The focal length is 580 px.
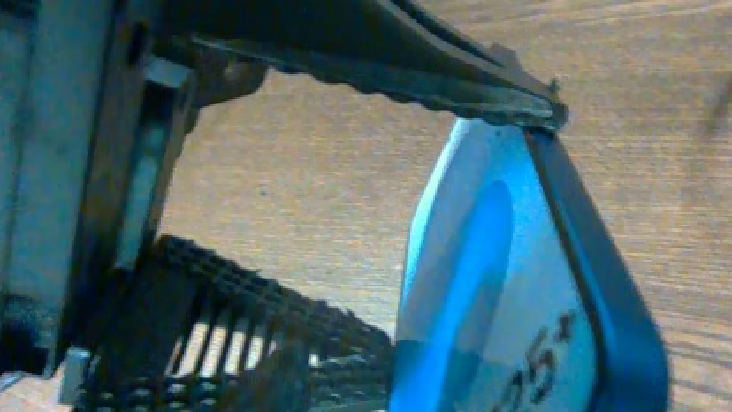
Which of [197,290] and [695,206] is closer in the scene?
[197,290]

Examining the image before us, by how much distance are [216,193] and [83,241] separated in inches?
12.03

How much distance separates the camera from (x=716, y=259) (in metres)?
0.21

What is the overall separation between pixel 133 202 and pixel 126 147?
3.9 centimetres

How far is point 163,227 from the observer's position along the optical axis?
42.6 cm

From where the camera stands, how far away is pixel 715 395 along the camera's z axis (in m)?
0.21

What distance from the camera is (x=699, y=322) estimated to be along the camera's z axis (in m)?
0.21

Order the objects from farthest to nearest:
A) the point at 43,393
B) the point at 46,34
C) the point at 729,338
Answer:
1. the point at 43,393
2. the point at 729,338
3. the point at 46,34

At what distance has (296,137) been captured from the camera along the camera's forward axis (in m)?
0.35

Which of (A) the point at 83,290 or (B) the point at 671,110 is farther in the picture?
(B) the point at 671,110

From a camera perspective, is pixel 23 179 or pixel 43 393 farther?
pixel 43 393

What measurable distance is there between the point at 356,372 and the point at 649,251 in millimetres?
146

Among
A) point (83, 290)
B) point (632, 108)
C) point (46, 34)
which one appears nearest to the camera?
point (46, 34)

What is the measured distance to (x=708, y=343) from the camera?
21.3 centimetres

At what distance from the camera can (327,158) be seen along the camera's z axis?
1.108 ft

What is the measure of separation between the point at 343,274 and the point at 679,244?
0.17m

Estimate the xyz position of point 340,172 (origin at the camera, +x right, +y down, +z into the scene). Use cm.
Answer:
(-1.4, -2.0, 33.1)

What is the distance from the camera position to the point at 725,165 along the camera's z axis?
21.2cm

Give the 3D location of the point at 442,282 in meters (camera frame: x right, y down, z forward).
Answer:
(0.017, 0.016, 0.126)

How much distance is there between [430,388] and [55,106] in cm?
8.2

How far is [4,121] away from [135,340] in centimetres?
6.9

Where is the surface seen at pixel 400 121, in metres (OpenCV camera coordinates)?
(0.019, -0.046, 0.308)

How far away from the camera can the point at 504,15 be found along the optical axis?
27.5 cm
